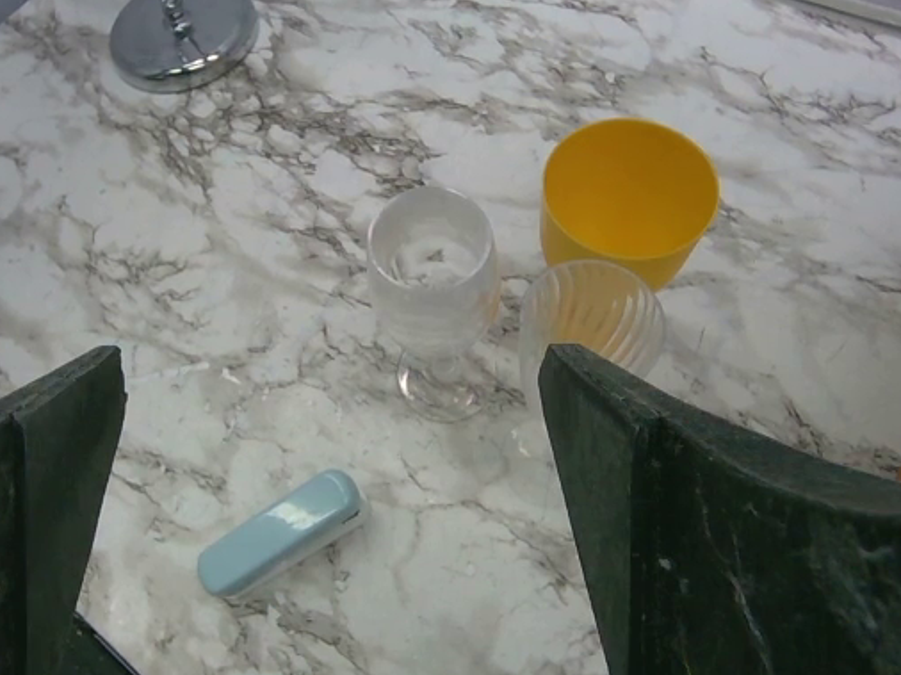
Operator: Because of the yellow cup, which side of the frame is the safe lane, left or right?
a. left b. right
Robot: a. left
Operator: Suppose the image is mirrored so that its left and right trade places. Is the yellow cup then on the left or right side?
a. right b. left
Robot: b. left
